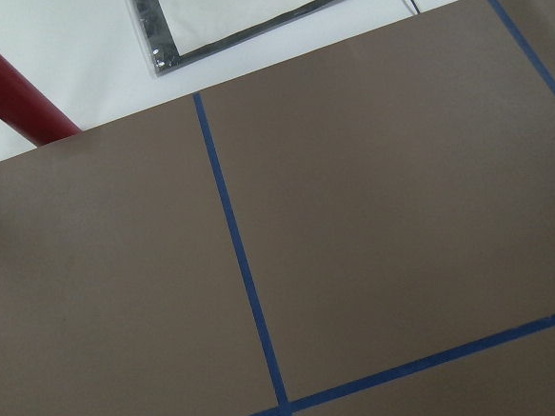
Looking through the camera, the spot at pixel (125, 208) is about 534 millimeters away.
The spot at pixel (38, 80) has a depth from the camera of 780 millimeters.
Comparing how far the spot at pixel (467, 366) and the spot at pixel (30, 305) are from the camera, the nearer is the spot at pixel (467, 366).
